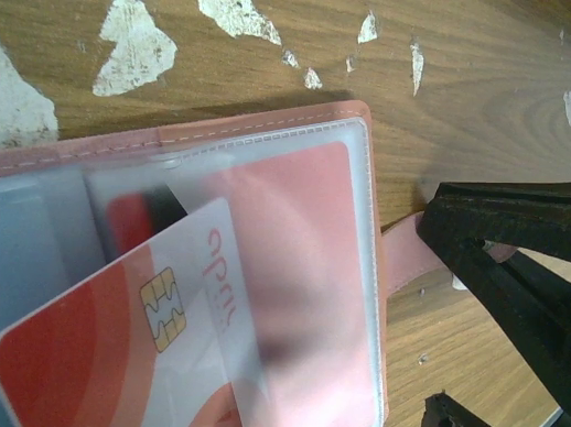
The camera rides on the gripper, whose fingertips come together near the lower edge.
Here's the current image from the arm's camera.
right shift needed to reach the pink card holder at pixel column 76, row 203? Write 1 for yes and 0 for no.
0
